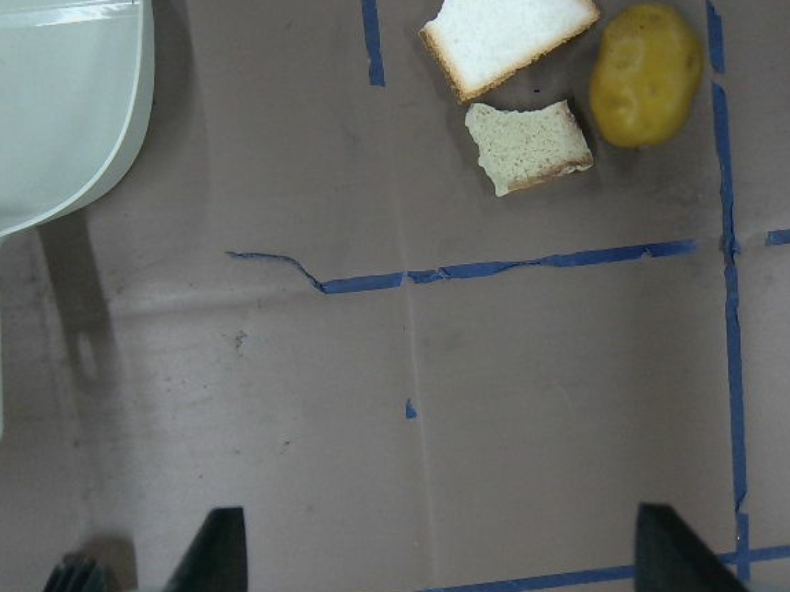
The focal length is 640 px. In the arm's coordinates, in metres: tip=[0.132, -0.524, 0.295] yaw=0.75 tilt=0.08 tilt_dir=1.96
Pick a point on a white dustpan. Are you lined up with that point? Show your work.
White dustpan: at (50, 64)
Where the gripper would land: (397, 356)
Error right in the image ~ -0.232 m
Error up in the image ~ 0.208 m
Image right, in the arm's axes = (cos(yaw), sin(yaw)) = (cos(0.75), sin(0.75)) = (0.732, 0.682)
Image up, in the arm's axes = (-sin(yaw), cos(yaw)) = (-0.682, 0.732)
Move = error right * image right + error up * image up = -0.232 * (0.732, 0.682) + 0.208 * (-0.682, 0.732) = (-0.312, -0.006) m
Target = tip + move = (0.132, -0.524) + (-0.312, -0.006) = (-0.180, -0.530) m
Length of the move = sqrt((-0.312)**2 + (-0.006)**2) = 0.312 m
Lined up (within 0.02 m)? 0.312 >= 0.02, so no
